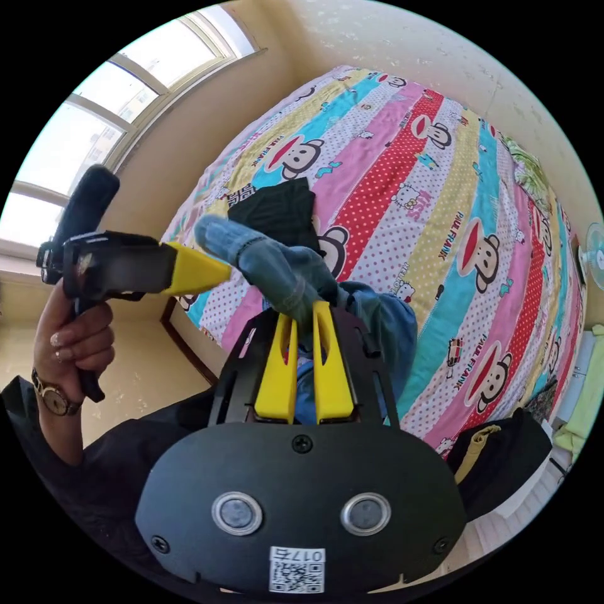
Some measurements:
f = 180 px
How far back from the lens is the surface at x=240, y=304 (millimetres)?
Approximately 487 millimetres.

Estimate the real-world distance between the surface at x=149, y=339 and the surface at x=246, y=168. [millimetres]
Approximately 1354 millimetres.

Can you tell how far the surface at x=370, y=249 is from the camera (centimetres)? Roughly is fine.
Approximately 41 centimetres.

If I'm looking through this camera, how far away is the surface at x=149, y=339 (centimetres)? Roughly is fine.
Approximately 105 centimetres.

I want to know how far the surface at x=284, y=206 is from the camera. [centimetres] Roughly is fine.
Approximately 46 centimetres.

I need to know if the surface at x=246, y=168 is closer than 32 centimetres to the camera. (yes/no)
No.

